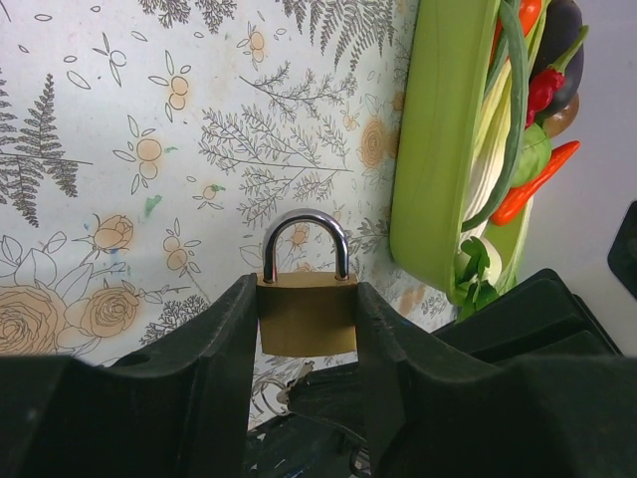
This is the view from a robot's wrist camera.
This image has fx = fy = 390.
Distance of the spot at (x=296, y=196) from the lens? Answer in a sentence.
It's 0.28 metres away.
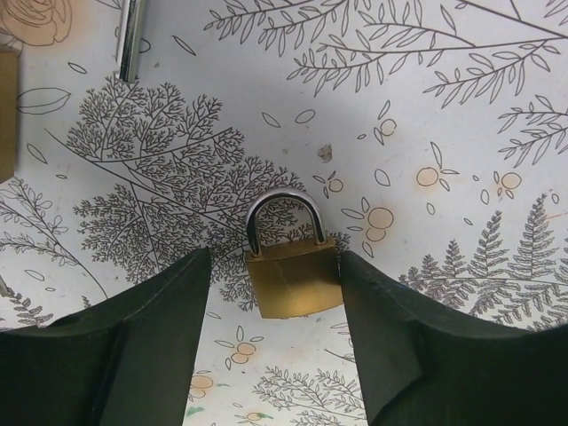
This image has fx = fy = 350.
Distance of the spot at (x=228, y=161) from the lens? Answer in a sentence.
It's 0.13 metres away.
